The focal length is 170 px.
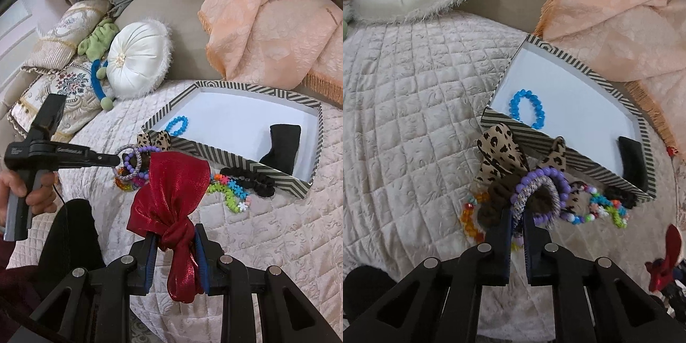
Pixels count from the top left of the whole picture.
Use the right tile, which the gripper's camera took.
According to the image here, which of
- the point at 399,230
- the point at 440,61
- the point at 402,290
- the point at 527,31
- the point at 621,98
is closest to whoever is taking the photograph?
the point at 402,290

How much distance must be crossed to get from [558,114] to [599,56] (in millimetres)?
260

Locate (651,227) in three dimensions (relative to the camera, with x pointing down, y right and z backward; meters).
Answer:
(0.119, 0.295, -0.270)

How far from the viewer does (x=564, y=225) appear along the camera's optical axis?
0.632ft

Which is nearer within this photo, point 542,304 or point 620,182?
point 542,304

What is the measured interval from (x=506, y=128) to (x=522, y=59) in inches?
7.11

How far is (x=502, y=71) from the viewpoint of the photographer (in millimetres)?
242

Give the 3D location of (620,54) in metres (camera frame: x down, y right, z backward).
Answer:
(-0.290, 0.261, -0.294)

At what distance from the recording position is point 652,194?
0.818 feet

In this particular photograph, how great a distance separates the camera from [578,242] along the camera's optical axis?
191mm

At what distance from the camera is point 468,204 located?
15.2 centimetres

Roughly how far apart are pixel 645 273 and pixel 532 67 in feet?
1.50

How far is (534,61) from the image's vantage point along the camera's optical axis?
0.898ft

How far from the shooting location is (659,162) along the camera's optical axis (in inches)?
14.73

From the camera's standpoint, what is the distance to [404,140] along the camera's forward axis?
0.15 m

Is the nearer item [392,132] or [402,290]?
[402,290]

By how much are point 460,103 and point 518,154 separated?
100 mm
